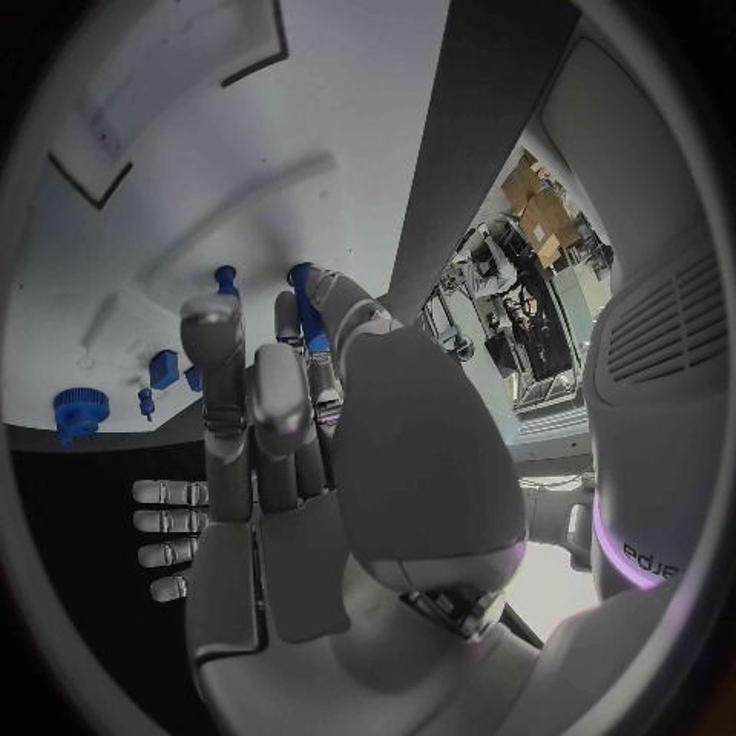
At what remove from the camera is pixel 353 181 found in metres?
0.093

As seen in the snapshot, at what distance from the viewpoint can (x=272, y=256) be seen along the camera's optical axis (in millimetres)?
104

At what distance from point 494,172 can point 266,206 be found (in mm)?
181

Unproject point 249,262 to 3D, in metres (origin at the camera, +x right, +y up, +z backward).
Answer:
(-0.063, 0.046, -0.098)

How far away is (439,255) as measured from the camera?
22.5 cm

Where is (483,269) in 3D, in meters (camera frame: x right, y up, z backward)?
(1.528, 1.004, -2.244)

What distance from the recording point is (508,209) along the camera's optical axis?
5.667 ft

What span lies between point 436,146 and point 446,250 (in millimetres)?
143

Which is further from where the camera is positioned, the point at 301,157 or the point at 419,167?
the point at 419,167

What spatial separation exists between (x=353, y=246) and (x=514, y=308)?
2815mm

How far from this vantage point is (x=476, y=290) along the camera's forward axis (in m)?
2.177

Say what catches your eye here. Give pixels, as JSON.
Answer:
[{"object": "slim blue peg", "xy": [305, 304]}, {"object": "board", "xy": [184, 170]}]

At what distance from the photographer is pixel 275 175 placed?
7.1cm

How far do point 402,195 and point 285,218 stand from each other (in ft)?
0.255

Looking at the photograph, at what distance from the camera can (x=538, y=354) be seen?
2043 millimetres

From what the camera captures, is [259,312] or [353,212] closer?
[353,212]

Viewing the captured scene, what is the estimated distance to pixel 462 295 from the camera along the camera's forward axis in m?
2.924

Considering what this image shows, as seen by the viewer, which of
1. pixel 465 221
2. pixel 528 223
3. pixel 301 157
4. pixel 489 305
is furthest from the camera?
pixel 489 305
